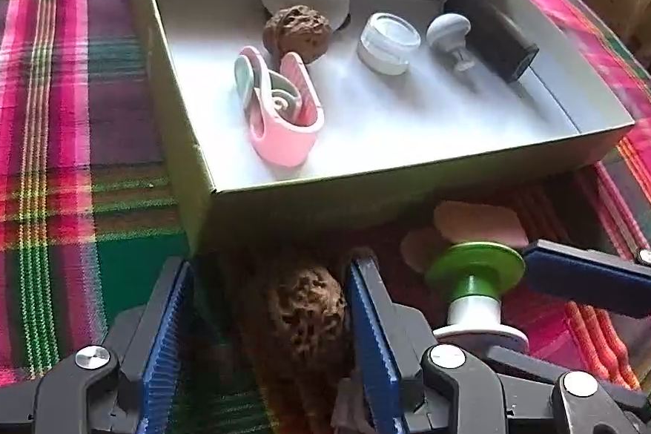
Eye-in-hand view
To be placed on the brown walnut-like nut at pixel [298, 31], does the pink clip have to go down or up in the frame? Up
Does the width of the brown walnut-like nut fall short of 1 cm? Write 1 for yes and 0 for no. 0
